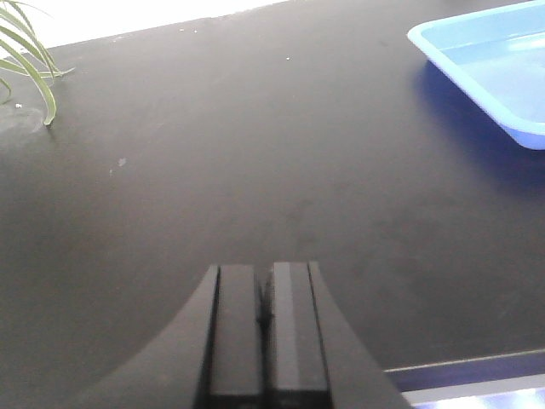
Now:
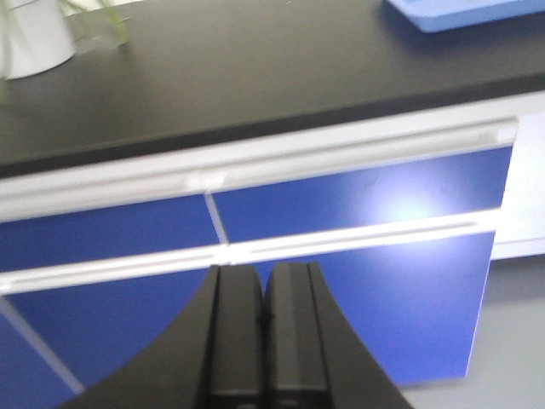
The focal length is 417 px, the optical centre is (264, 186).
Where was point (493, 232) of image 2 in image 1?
out of view
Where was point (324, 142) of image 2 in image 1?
hidden
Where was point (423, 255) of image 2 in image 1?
out of view
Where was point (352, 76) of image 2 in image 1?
[414, 253]
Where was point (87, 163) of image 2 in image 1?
out of view
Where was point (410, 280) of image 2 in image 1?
out of view
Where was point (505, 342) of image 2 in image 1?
out of view
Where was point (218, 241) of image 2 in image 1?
out of view
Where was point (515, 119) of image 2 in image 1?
out of view
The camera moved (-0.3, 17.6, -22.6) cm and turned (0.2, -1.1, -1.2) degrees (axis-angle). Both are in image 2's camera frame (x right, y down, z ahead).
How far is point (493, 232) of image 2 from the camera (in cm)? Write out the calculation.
In image 1: out of view, so can't triangulate
Depth ≈ 59.6 cm
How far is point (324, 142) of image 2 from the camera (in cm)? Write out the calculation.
In image 1: hidden, so can't triangulate
Depth ≈ 48.3 cm
